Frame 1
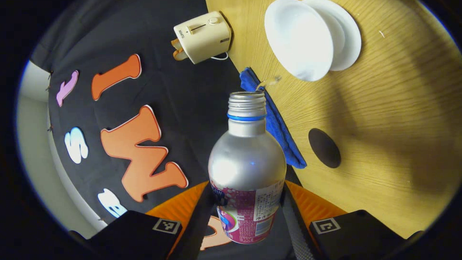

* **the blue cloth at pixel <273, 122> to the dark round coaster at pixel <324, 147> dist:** 0.184 m.
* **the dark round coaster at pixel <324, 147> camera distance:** 0.248 m.
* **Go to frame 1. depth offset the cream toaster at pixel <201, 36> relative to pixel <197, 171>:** -0.164 m.
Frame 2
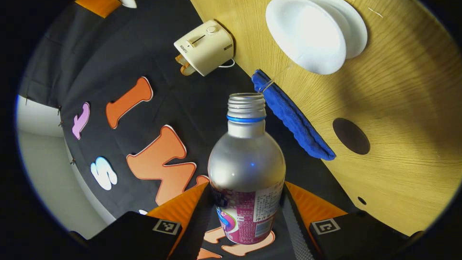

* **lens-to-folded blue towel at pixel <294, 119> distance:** 0.387 m.
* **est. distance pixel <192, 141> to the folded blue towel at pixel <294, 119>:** 0.362 m.
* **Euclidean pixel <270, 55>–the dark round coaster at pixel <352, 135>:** 0.251 m.
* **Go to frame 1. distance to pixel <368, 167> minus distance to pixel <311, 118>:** -0.103 m.
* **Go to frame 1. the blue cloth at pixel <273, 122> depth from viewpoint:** 0.410 m.
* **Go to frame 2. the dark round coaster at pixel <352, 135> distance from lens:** 0.215 m.
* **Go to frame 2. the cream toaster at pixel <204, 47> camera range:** 0.366 m.
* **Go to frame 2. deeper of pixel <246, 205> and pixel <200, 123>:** Pixel <200, 123>.
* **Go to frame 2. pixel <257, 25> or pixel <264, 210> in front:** Pixel <264, 210>.
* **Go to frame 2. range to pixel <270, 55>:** 0.290 m.
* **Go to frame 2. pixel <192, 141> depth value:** 0.550 m.
